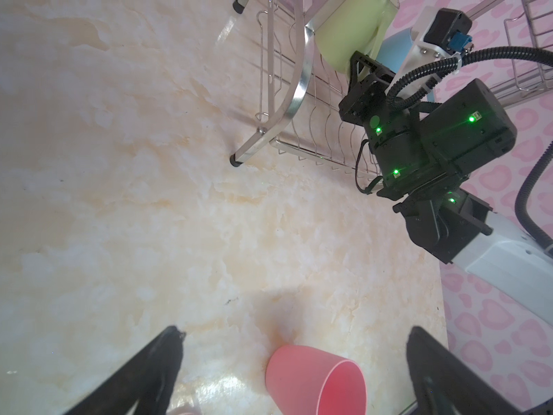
For the jaws to reach the green mug at pixel (x=354, y=28), they need to travel 9.6 centimetres right, 15.4 centimetres up and 34.3 centimetres forward.
For the TCP to aim directly at the pink tumbler at pixel (x=315, y=382), the required in-plane correction is 2.5 centimetres right and 15.6 centimetres down.
Measured along the approach axis, the fingertips are short of the pink tumbler at pixel (x=315, y=382) by 6.9 centimetres.
